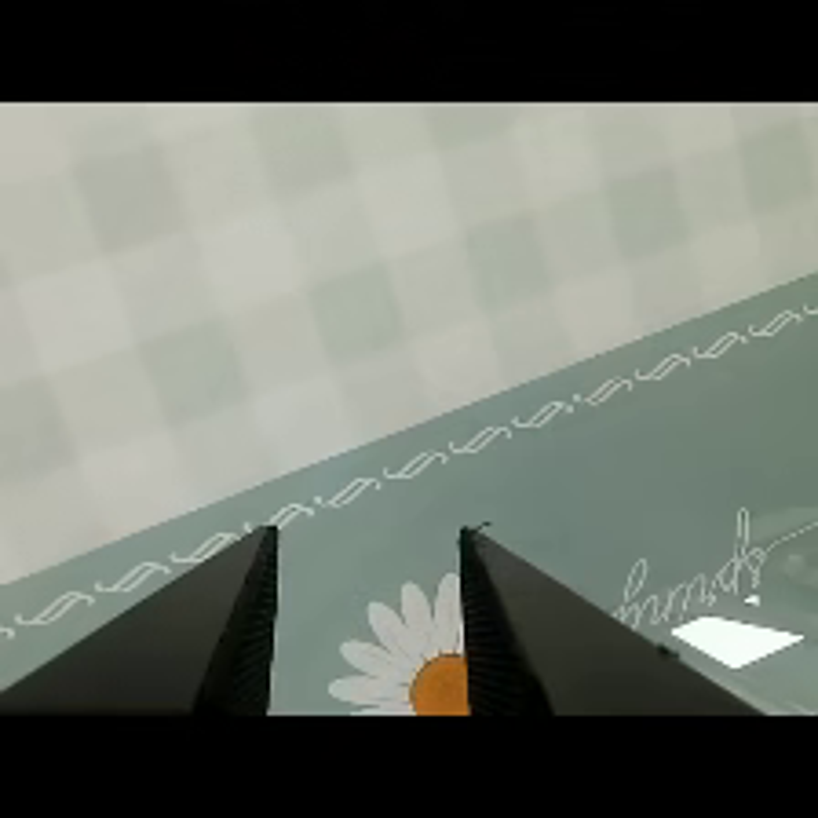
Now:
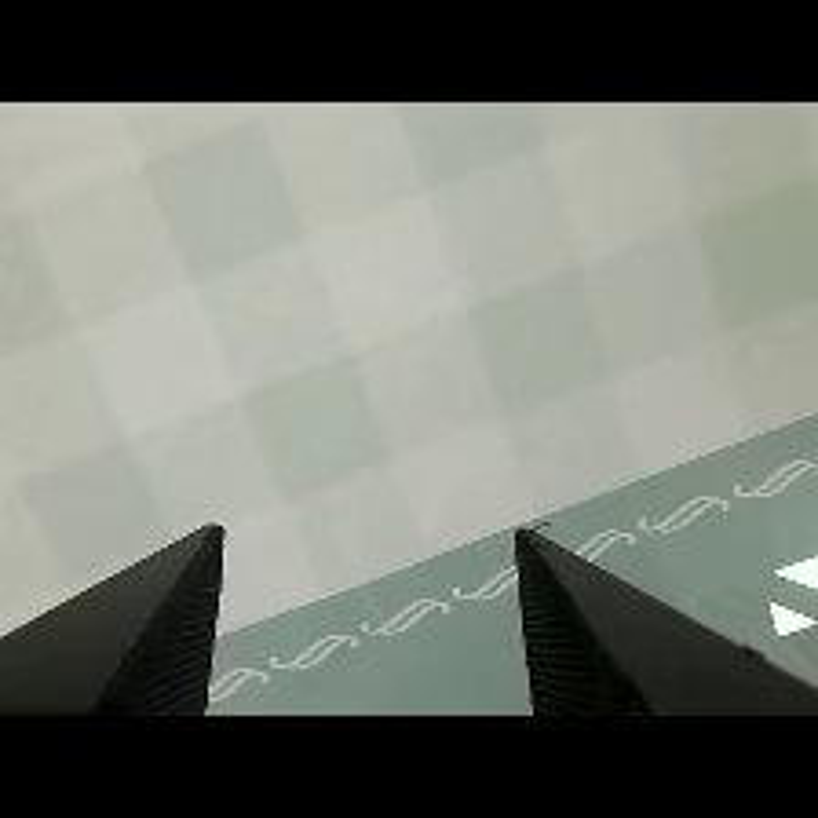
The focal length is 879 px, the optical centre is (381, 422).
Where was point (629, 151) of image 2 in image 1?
[570, 136]
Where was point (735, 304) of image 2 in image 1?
[638, 242]
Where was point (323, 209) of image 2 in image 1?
[375, 158]
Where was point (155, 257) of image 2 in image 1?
[259, 182]
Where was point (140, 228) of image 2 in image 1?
[250, 161]
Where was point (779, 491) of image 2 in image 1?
[672, 375]
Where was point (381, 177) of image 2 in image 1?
[414, 139]
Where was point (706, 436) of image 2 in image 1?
[624, 333]
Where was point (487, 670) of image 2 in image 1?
[480, 509]
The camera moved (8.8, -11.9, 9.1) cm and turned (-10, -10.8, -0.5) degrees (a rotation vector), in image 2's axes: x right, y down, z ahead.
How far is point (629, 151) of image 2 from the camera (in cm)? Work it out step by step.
Match in image 1: (570, 136)
Lens distortion: small
Without the rotation = (570, 136) rotated by (10, 10.8, 0.5) degrees = (781, -69)
Parallax in y = -69 - 151 = -220 px
Pixels from centre = -69 - 422 = -491 px
Depth = (focal length × move down - pixels from centre × move ahead) / parallax = (879 × (-11.9) - (-491) × 9.1) / (-220) = (-10460.1 - (-4468.1)) / (-220) = -5992 / (-220) = 27.2 cm
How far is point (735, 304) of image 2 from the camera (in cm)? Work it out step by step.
Match in image 1: (638, 242)
Lens distortion: small
Without the rotation = (638, 242) rotated by (10, 10.8, 0.5) degrees = (855, 55)
Parallax in y = 55 - 304 = -249 px
Pixels from centre = 55 - 422 = -367 px
Depth = (focal length × move down - pixels from centre × move ahead) / parallax = (879 × (-11.9) - (-367) × 9.1) / (-249) = (-10460.1 - (-3339.7)) / (-249) = -7120.4 / (-249) = 28.6 cm
